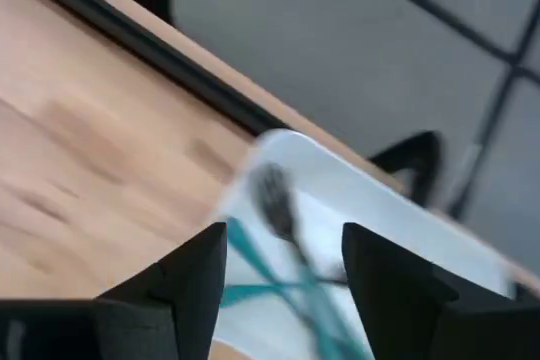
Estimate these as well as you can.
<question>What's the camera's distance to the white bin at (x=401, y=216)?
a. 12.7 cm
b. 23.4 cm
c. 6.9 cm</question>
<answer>b</answer>
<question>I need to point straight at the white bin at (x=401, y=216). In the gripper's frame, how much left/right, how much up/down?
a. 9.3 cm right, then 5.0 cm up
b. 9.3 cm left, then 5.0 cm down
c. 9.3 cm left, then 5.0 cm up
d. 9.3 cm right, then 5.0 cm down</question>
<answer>d</answer>
